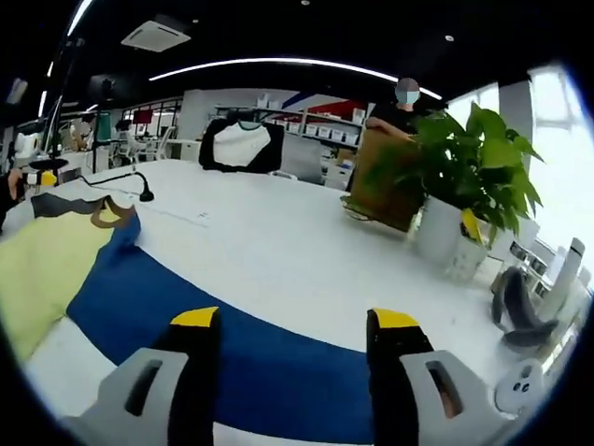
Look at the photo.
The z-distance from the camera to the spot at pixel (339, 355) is 5.5 in.
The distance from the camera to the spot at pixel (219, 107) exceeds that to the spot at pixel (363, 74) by 63.5 in.
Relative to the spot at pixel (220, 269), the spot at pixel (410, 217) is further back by 10.6 in.
